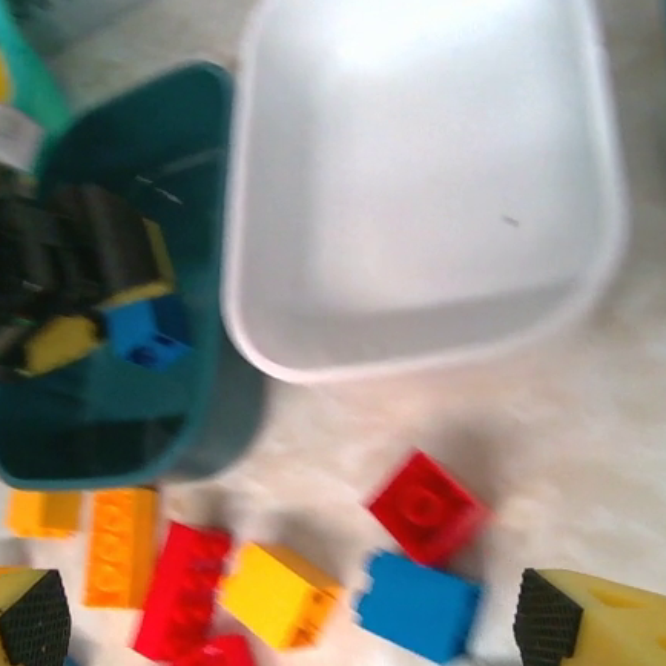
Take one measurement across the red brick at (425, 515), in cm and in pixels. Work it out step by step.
Real size ≈ 3.3 cm
Endpoints: (399, 545), (456, 481)
Size in the image = sqrt((456 - 399)^2 + (545 - 481)^2) = 86 px
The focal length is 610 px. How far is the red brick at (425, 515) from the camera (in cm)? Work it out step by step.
Depth = focal length * real size / size in the image = 610 * 3.3 / 86 = 23.4 cm
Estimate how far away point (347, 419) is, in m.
0.303
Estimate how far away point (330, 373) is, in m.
0.239
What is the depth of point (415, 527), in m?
0.233
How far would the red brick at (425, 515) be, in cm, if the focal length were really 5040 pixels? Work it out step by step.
Depth = focal length * real size / size in the image = 5040 * 3.3 / 86 = 193.4 cm
